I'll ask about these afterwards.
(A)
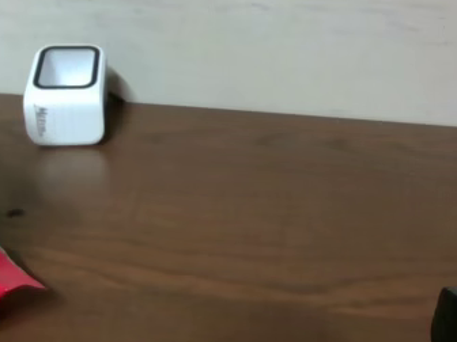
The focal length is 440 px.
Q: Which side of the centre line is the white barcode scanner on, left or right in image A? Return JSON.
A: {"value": "left"}
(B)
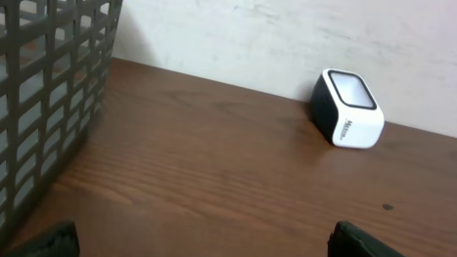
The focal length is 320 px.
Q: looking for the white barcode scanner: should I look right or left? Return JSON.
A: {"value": "right"}
